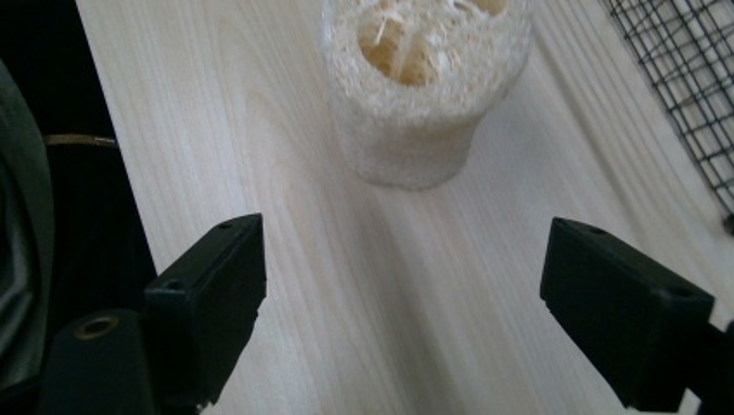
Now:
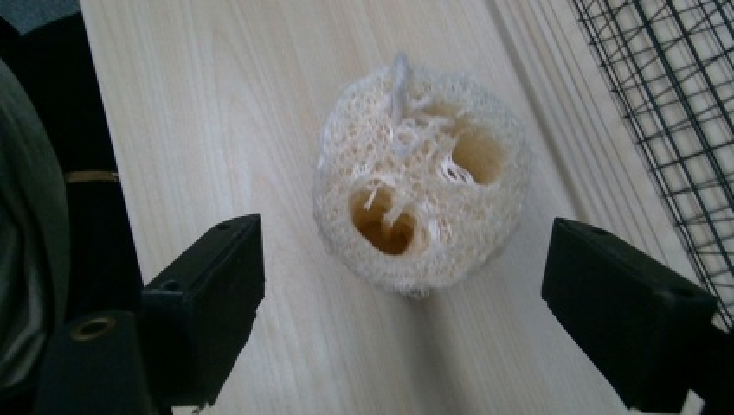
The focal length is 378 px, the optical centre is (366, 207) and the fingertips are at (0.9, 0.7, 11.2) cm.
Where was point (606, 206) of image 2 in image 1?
[600, 101]
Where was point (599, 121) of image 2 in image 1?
[588, 23]
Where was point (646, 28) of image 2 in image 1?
out of view
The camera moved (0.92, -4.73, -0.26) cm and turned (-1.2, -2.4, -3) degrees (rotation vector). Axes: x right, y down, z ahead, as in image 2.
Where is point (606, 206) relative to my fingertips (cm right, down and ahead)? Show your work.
In image 1: (600, 101)
Lens distortion: small
Without the rotation = (600, 101) rotated by (1.2, 2.4, 3) degrees = (630, 103)
Shift in y = 103 - 206 = -103 px
Pixels from centre = 103 - 207 = -104 px
Depth = (focal length · move down - pixels from centre · move ahead) / shift = (378 · (-4.73) - (-104) · (-0.26)) / (-103) = (-1787.94 - 27.04) / (-103) = -1814.98 / (-103) = 17.6 cm
Right of the camera ≈ 11.3 cm
Down from the camera ≈ 0.0 cm
Offset = (right, down, depth) - fingertips = (11.3, 0.0, 17.6) - (0.9, 0.7, 11.2) = (10.4, -0.7, 6.4) cm
Would closing now pinch that exact spot? no
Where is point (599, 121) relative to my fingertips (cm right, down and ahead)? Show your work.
In image 1: (588, 23)
Lens distortion: small
Without the rotation = (588, 23) rotated by (1.2, 2.4, 3) degrees = (622, 21)
Shift in y = 21 - 121 = -100 px
Pixels from centre = 21 - 207 = -186 px
Depth = (focal length · move down - pixels from centre · move ahead) / shift = (378 · (-4.73) - (-186) · (-0.26)) / (-100) = (-1787.94 - 48.36) / (-100) = -1836.3 / (-100) = 18.4 cm
Right of the camera ≈ 11.5 cm
Down from the camera ≈ -4.2 cm
Offset = (right, down, depth) - fingertips = (11.5, -4.2, 18.4) - (0.9, 0.7, 11.2) = (10.6, -4.9, 7.2) cm
Would closing now pinch that exact spot? no
